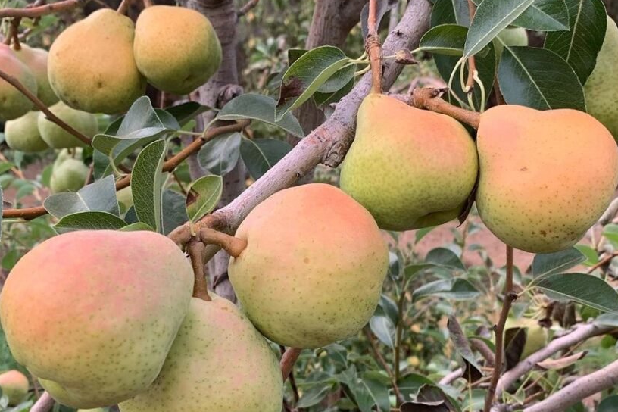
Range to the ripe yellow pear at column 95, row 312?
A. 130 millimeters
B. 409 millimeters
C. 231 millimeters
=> B
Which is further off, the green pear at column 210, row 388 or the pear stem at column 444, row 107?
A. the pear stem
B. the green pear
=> A
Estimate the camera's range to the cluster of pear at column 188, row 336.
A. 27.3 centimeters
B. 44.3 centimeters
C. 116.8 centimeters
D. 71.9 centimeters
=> B
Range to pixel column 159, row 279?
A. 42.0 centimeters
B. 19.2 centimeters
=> A
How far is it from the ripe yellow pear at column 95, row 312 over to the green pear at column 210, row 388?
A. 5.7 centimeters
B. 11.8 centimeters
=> A
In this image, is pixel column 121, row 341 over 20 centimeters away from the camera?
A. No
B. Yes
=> B
